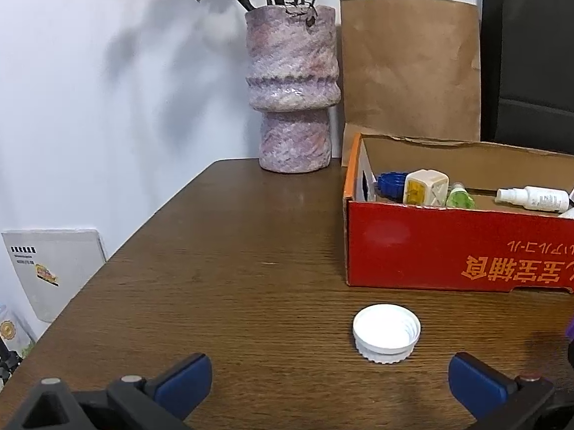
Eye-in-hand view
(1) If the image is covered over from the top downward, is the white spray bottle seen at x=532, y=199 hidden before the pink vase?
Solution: no
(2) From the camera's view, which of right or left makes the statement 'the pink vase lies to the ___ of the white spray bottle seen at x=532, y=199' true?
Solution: left
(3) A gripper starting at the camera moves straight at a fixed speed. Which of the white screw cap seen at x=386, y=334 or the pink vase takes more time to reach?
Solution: the pink vase
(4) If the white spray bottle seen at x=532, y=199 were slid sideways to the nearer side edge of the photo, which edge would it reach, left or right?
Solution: right
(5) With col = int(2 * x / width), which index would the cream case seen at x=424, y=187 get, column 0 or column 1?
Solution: column 1
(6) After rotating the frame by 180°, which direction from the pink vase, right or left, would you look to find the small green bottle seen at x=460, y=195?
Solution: left
